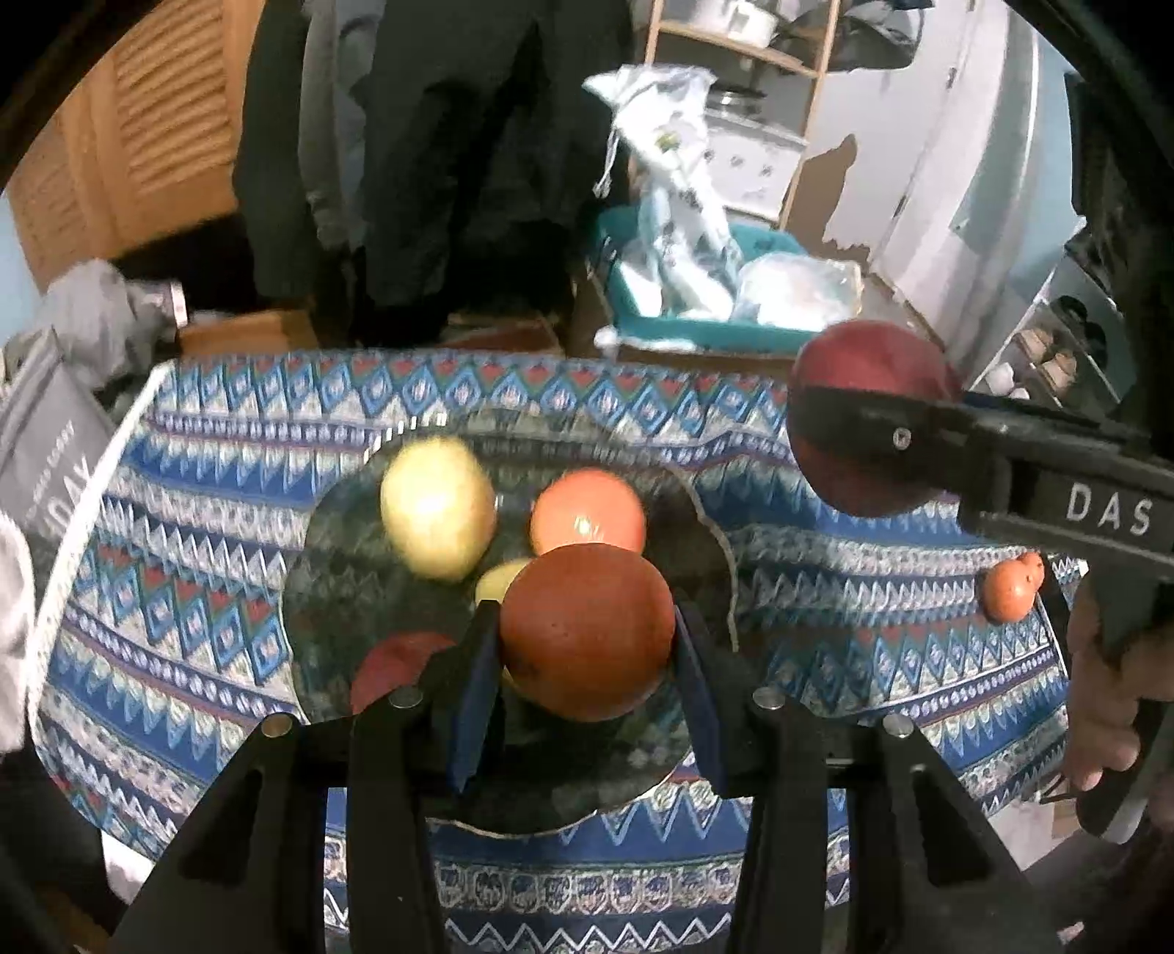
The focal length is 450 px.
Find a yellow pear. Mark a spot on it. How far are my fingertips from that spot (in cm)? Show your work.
Where the fingertips would meet: pixel (583, 612), depth ≈ 13.1 cm
Yellow pear: pixel (438, 507), depth ≈ 22.6 cm
Ahead = object depth − fingertip depth = 22.6 − 13.1 = 9.5 cm
Right of the fingertips ≈ -7.6 cm
Down from the fingertips ≈ -2.8 cm
Distance = √(ahead² + right² + down²) = √(9.5² + (-7.6)² + (-2.8)²) = 12.5 cm
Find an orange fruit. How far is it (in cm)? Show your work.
Position in the image: (587, 511)
Edges: (531, 513), (643, 510)
Apparent size = √((643 − 531)² + (513 − 510)²) = 112 px
Physical size ≈ 6.3 cm
Distance from the camera = focal length × physical size / apparent size = 450 × 6.3 / 112 = 25.3 cm
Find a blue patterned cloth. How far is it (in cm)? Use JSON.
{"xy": [219, 456], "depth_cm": 27.6}
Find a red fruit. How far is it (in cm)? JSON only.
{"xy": [388, 665], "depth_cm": 17.1}
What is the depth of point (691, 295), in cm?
50.0
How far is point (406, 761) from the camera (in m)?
0.06
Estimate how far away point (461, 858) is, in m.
0.17
